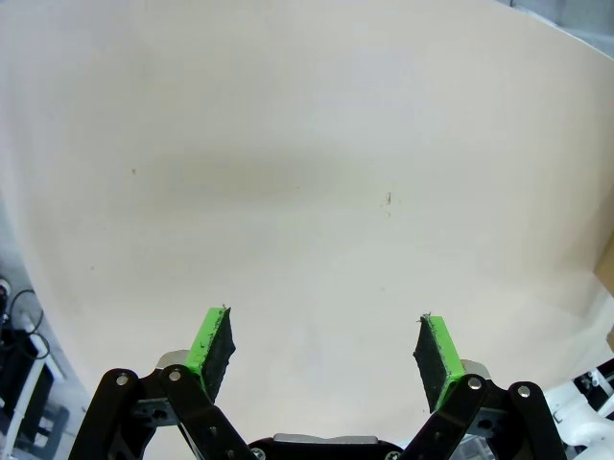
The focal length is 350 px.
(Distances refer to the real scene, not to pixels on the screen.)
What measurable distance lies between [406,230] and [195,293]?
185 millimetres

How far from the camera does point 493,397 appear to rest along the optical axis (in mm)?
91

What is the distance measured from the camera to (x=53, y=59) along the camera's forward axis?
171 millimetres

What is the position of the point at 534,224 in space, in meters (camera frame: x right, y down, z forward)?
(0.233, -0.011, 0.304)

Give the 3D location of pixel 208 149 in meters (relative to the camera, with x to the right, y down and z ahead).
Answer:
(-0.067, -0.059, 0.226)

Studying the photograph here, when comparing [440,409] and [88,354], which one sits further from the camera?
[88,354]

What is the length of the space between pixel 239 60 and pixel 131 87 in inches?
2.90

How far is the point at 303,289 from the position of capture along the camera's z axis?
297mm

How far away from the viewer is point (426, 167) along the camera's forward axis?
10.14 inches

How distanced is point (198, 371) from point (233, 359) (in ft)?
0.800

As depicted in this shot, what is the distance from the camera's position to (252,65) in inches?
8.01

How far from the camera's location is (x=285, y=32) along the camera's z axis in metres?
0.196

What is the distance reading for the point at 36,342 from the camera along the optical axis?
1.320 m

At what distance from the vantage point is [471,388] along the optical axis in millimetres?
91

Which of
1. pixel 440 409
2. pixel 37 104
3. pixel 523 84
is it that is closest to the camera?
pixel 440 409

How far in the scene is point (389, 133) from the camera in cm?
24.1

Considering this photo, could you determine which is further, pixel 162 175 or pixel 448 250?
pixel 448 250

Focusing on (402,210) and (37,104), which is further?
(402,210)

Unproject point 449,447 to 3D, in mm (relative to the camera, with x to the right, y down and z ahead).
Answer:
(35, 52, 69)

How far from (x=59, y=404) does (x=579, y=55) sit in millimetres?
2667

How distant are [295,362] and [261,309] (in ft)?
0.275

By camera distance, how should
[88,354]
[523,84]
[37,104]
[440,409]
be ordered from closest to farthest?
1. [440,409]
2. [37,104]
3. [523,84]
4. [88,354]

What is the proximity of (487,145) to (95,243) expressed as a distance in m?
0.329
